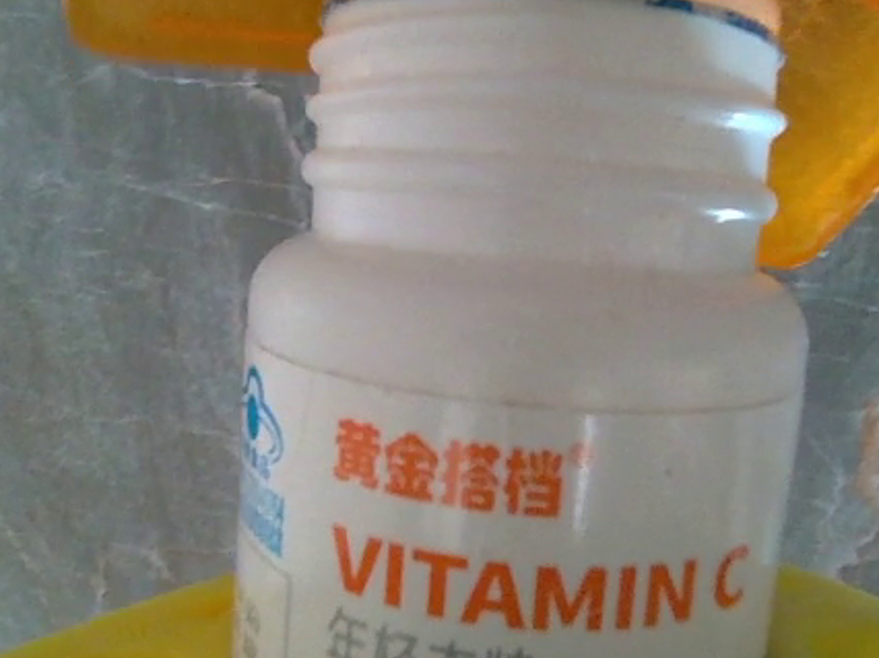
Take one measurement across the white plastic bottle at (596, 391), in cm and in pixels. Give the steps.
Actual span: about 4.5 cm
Endpoints: (246, 377), (798, 400)
Span in pixels = sqrt((798 - 246)^2 + (400 - 377)^2) = 552 px
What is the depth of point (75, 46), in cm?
12.6
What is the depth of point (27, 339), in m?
0.173
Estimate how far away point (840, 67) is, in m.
0.074
